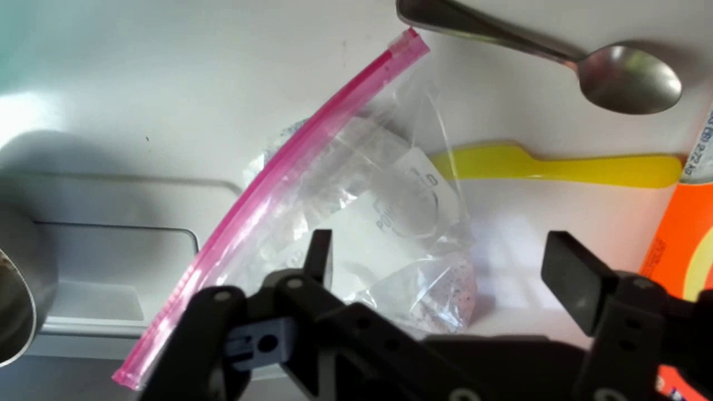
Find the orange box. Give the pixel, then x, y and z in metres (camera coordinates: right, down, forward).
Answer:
(687, 239), at (0.209, 0.024, 0.260)

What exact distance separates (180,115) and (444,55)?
16.7 centimetres

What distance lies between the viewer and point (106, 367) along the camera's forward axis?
32.5cm

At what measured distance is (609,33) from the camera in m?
0.23

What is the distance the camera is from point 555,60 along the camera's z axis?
9.16 inches

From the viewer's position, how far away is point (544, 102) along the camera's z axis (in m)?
0.25

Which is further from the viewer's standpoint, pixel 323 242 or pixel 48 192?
pixel 48 192

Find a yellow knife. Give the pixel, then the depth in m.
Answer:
[557, 164], 0.266 m

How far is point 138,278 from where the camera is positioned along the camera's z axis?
317 millimetres

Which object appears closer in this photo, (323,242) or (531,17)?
(323,242)

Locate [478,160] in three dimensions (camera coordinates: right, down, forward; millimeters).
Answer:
(77, -27, 267)

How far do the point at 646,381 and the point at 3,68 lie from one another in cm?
33.9

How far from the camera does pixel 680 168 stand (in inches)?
10.35

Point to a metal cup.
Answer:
[20,289]

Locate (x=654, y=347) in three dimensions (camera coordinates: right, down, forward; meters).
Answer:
(0.061, 0.030, 0.085)

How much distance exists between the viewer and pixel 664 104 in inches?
9.12

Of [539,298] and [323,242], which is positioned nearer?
[323,242]

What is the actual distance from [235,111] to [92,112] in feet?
0.30

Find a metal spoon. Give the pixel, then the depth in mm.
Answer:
(630, 80), 232 mm

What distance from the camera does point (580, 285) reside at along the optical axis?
0.442 feet

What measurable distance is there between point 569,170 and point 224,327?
246 mm
